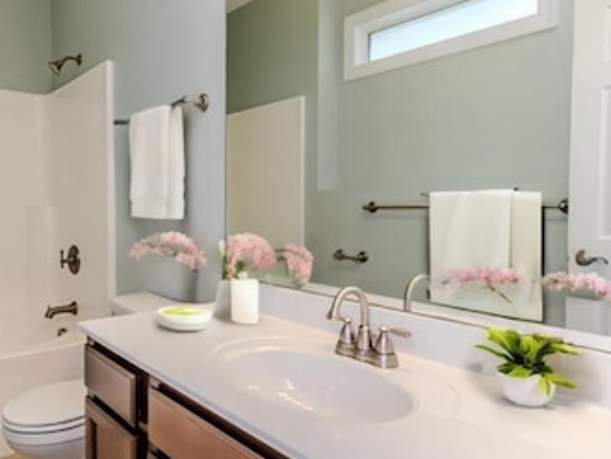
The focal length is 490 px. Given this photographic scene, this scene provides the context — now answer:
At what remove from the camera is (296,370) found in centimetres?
129

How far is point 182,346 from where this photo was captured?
1.28m

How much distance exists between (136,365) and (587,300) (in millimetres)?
989

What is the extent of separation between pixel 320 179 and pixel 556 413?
0.82 meters

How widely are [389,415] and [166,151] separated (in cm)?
134

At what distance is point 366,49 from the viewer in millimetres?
1398

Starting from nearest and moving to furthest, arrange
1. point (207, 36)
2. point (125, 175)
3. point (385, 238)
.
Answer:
point (385, 238) → point (207, 36) → point (125, 175)

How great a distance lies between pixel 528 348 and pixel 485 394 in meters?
0.12

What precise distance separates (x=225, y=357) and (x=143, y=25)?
167 centimetres

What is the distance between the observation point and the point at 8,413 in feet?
5.51

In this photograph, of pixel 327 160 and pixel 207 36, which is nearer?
pixel 327 160

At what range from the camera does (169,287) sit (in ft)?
6.86

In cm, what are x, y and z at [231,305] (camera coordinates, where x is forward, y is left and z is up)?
(158, 25, -25)

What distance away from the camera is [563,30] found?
1.08 metres

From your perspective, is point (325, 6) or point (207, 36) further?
point (207, 36)

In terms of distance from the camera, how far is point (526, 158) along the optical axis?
1.13 metres

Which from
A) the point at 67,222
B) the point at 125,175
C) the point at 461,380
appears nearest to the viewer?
the point at 461,380

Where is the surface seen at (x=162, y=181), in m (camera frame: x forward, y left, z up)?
(1.96, 0.60, 0.20)

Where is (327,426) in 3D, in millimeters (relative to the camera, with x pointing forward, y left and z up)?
(852, -29, -332)

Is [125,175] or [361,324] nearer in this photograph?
[361,324]

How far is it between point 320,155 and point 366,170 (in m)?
0.18

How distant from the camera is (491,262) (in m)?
1.20

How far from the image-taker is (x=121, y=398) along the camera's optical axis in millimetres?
1250
